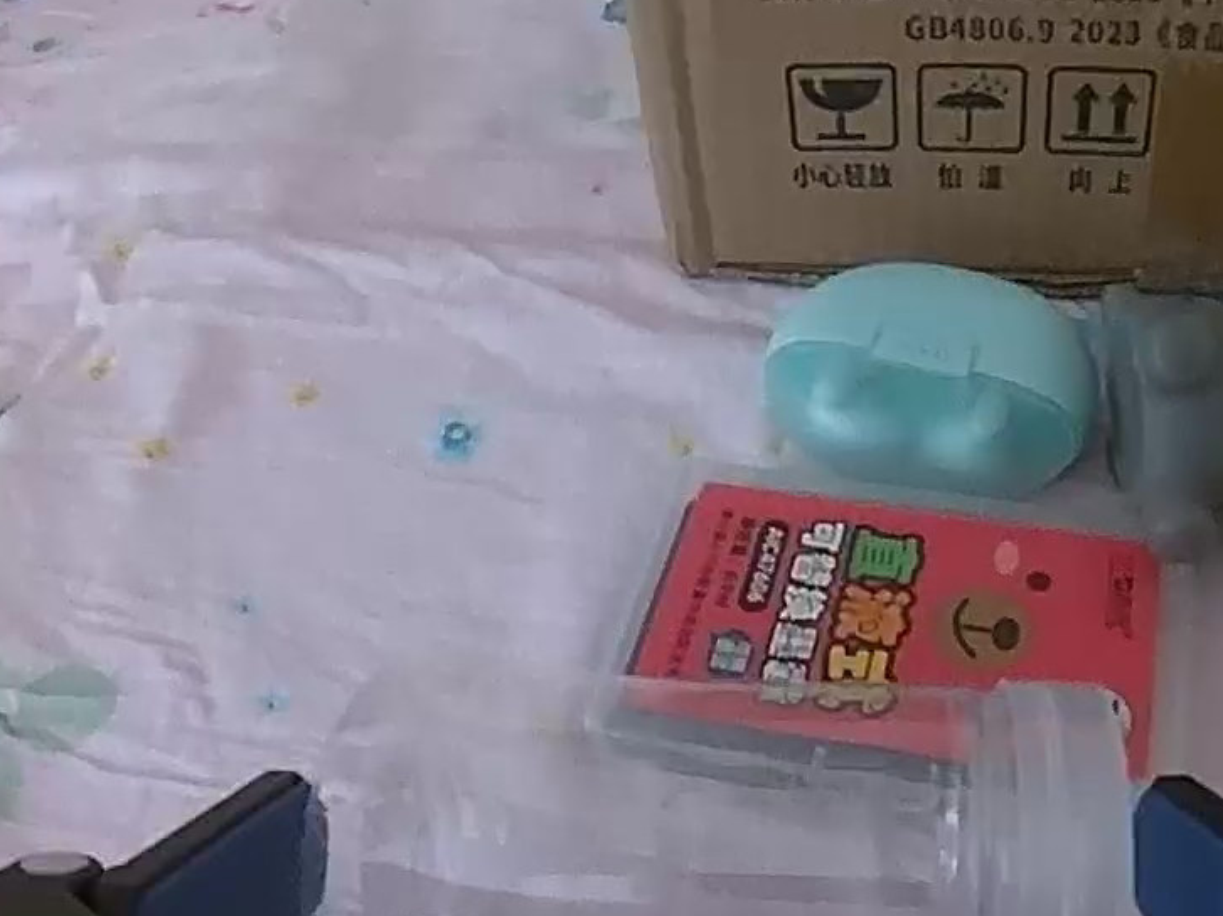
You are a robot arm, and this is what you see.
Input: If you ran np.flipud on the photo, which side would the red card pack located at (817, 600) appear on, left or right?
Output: right
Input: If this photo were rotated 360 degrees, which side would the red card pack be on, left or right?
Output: right
